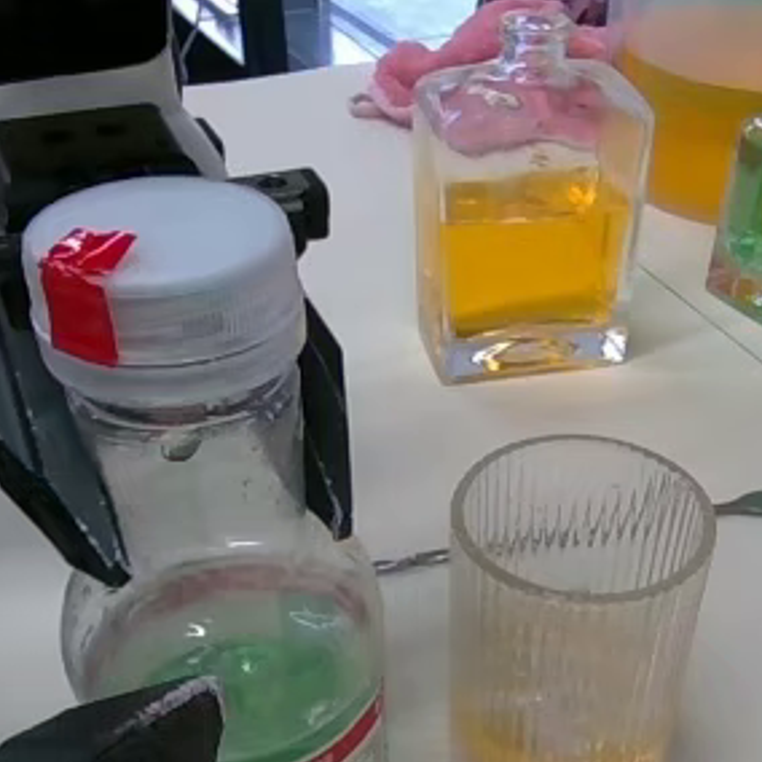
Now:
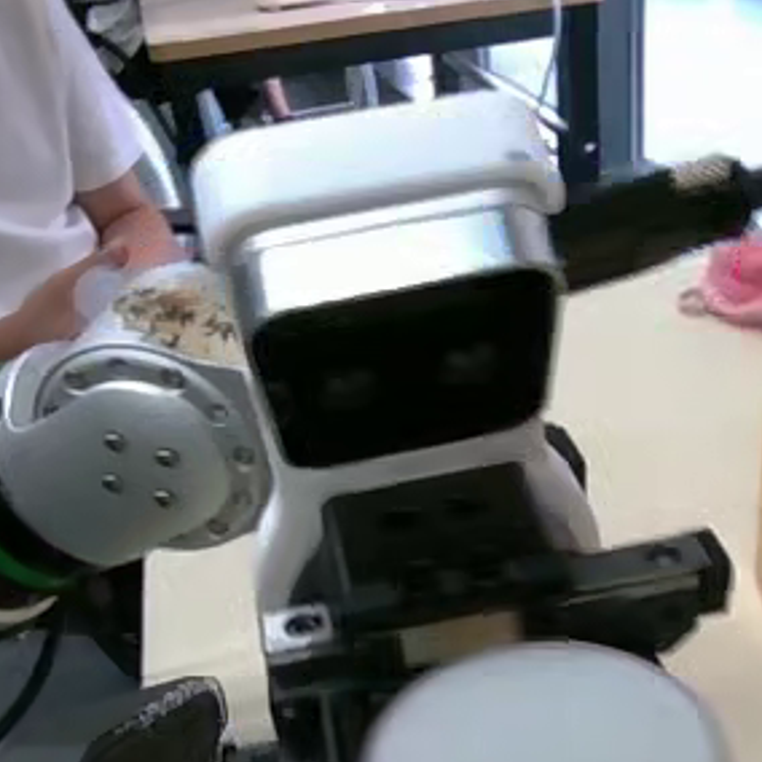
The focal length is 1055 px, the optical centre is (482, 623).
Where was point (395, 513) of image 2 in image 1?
[61, 131]
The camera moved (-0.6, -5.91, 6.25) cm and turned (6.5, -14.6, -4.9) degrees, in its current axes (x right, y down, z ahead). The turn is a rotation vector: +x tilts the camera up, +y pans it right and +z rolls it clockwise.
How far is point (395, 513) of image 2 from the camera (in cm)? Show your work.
In image 1: (61, 131)
Lens distortion: small
Corrected for the turn = (61, 131) rotated by (-6.5, 14.6, 4.9) degrees = (394, 274)
Shift in y = 274 - 513 = -239 px
Pixels from centre = 274 - 623 = -349 px
Depth = (focal length · move down - pixels from centre · move ahead) / shift = (1055 · (-5.91) - (-349) · 6.25) / (-239) = (-6235.05 - (-2181.25)) / (-239) = -4053.8 / (-239) = 17.0 cm
